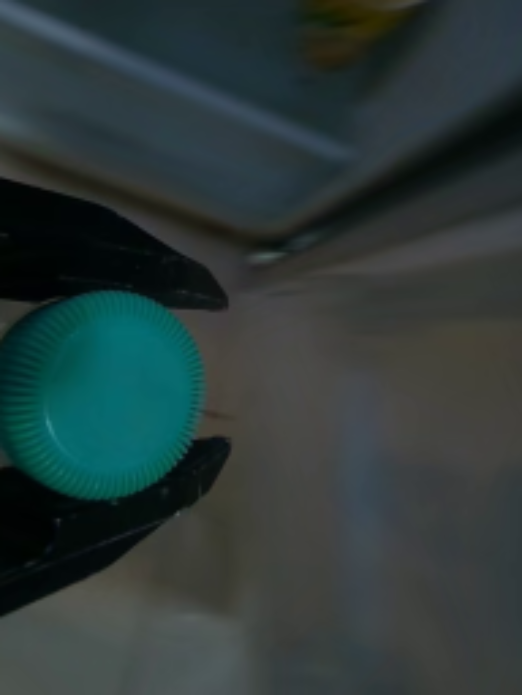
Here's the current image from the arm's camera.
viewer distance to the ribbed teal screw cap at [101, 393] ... 2.6 in.
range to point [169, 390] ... 2.9 in.
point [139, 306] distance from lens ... 2.8 in.
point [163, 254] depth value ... 3.2 in.
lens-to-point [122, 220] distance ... 3.0 in.
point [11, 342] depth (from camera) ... 2.5 in.
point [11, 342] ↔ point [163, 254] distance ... 1.1 in.
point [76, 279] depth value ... 2.8 in.
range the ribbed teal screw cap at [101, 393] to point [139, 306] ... 0.5 in.
